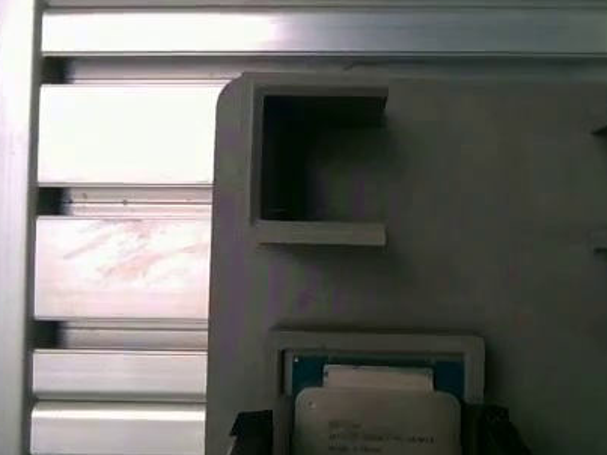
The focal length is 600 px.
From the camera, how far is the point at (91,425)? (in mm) 182
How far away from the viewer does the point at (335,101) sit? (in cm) 13.9
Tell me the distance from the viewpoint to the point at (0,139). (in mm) 184
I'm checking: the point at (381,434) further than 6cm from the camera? Yes.
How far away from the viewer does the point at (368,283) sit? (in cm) 16.9
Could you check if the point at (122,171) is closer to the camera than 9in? Yes.
